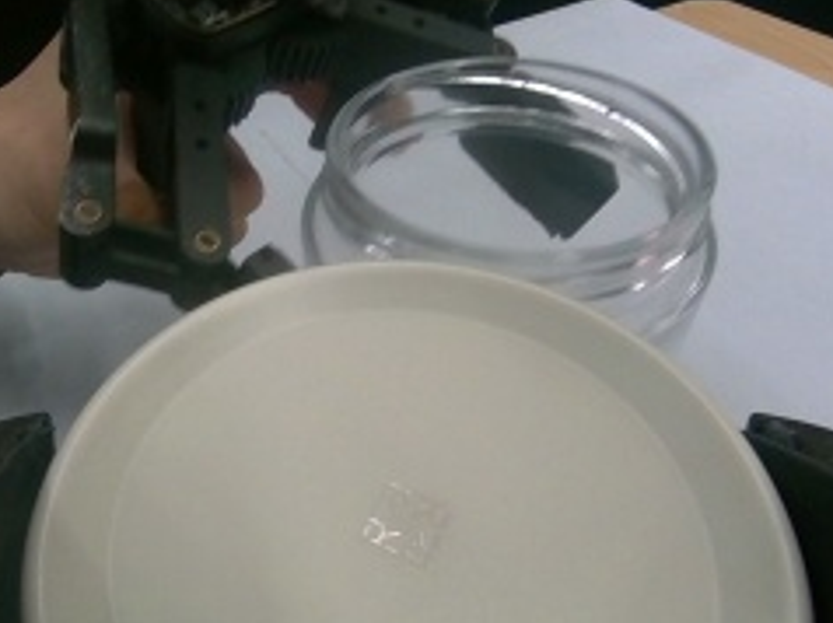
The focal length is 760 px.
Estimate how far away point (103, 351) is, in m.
0.335
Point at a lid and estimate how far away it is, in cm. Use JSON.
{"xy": [414, 582], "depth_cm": 7.6}
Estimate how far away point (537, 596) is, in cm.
7.5
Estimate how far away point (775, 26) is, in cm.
52.8
